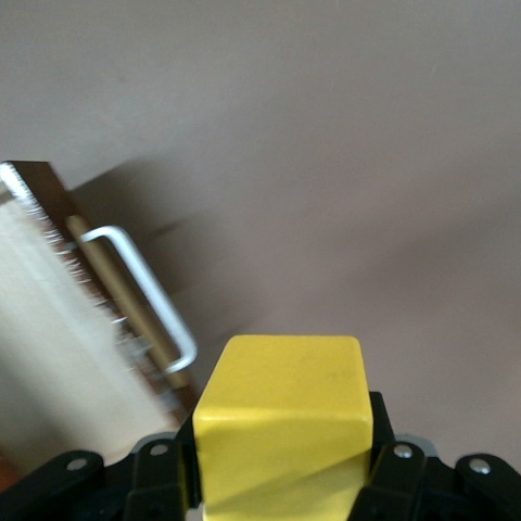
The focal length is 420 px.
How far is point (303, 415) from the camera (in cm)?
11.6
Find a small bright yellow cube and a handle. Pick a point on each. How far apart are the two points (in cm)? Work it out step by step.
Small bright yellow cube: pixel (282, 418), depth ≈ 11.5 cm
Handle: pixel (118, 238), depth ≈ 41.2 cm
Gap in the image plane ≈ 20.1 cm
Depth gap = 41.2 - 11.5 = 29.7 cm
Total distance = sqrt(gap in the image plane^2 + depth gap^2) = sqrt(20.1^2 + 29.7^2) = 35.9 cm
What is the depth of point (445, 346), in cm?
64.1
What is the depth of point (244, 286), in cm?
58.6
